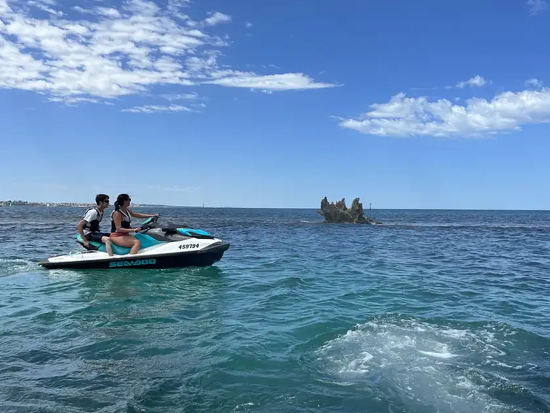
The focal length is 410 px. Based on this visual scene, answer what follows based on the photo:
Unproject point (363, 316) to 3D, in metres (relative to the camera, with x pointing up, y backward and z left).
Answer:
(-2.34, -8.70, -1.87)

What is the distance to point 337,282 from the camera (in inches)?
503

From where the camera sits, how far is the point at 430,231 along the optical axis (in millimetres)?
41775

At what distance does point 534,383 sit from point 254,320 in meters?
4.85

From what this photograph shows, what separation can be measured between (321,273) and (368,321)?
20.2 ft

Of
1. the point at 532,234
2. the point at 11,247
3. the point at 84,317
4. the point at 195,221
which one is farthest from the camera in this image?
the point at 195,221

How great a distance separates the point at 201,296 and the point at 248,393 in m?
5.73

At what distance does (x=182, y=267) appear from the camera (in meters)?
14.1

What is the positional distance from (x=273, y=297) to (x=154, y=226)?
19.7 ft

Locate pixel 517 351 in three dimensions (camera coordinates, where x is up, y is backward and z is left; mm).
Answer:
(-2391, -6732, -3985)

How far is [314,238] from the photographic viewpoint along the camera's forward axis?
30966 mm

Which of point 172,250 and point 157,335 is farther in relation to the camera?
point 172,250

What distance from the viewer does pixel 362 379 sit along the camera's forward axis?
548cm

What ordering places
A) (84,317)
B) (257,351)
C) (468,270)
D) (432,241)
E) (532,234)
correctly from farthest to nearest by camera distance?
1. (532,234)
2. (432,241)
3. (468,270)
4. (84,317)
5. (257,351)

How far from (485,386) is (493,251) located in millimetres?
19859

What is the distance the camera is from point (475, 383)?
545 centimetres

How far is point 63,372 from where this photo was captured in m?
5.47

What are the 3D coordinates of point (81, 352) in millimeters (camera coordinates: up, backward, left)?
(-2245, -6256, 2974)

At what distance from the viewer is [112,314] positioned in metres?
8.56

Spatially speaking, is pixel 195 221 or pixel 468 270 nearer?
pixel 468 270

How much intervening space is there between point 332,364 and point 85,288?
7.95 meters

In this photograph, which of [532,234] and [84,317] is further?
[532,234]

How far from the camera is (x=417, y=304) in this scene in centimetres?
989
